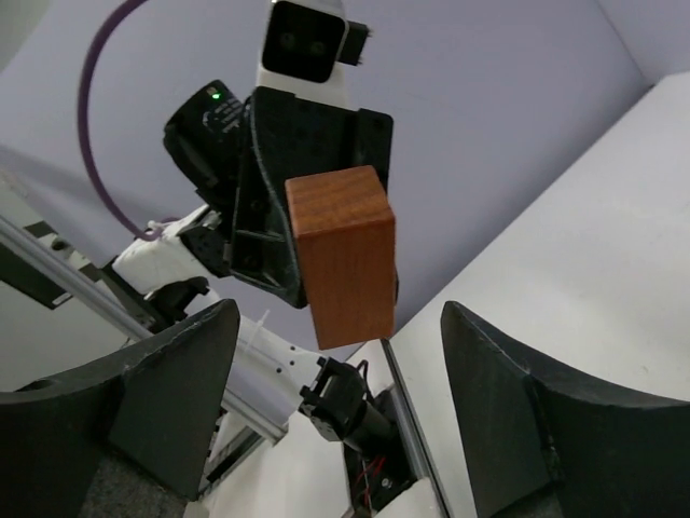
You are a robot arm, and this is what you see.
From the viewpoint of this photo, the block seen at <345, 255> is 13 centimetres away.
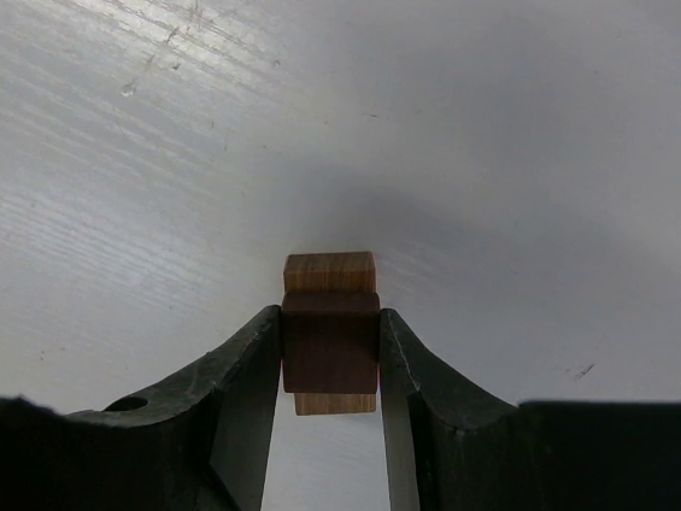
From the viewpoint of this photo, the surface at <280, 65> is 14 centimetres away.
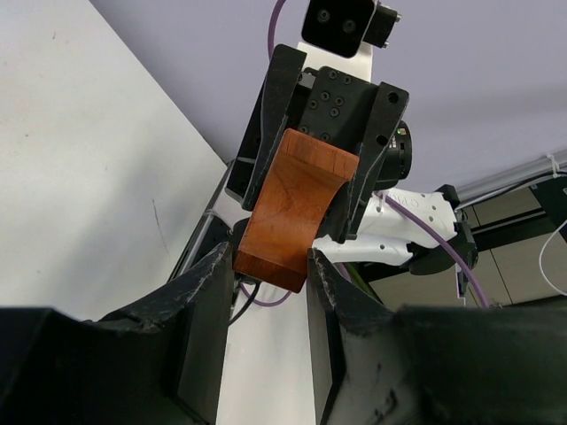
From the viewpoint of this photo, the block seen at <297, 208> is 15 centimetres away.
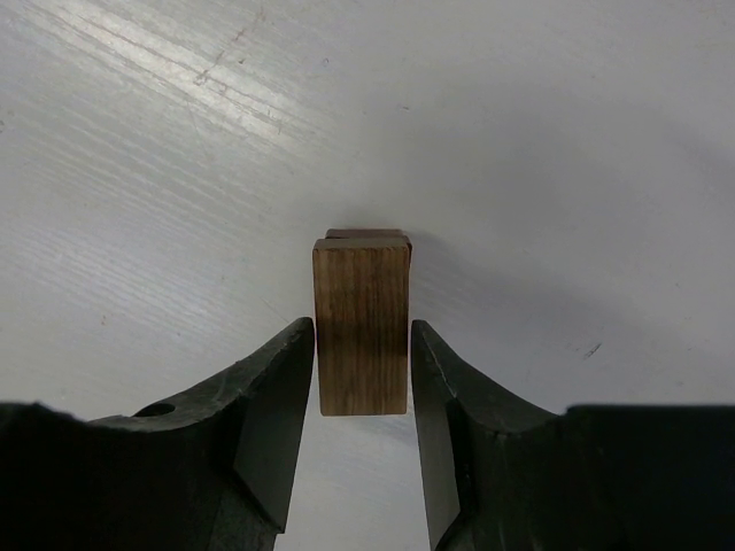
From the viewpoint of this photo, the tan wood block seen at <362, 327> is 14 centimetres away.
